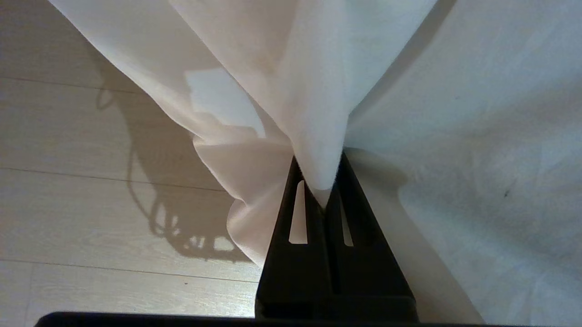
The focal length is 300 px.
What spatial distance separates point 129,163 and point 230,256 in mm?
300

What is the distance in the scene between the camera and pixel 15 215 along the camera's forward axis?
2.092 ft

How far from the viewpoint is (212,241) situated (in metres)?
0.659

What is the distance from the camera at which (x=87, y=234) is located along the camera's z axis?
648 millimetres

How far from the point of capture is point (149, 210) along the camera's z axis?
649 mm

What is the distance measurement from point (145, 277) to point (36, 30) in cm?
56.7

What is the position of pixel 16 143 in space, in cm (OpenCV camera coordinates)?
(-58.3, -5.2, 62.3)

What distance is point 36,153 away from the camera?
627 millimetres

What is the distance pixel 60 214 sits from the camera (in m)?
0.641

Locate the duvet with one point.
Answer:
(314, 114)

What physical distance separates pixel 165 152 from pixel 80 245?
0.284 metres

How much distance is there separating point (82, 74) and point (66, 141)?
148 millimetres

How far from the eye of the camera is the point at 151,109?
2.072 feet

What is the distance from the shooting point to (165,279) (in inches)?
26.12

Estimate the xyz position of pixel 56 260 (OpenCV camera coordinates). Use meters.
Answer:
(-0.522, 0.203, 0.651)
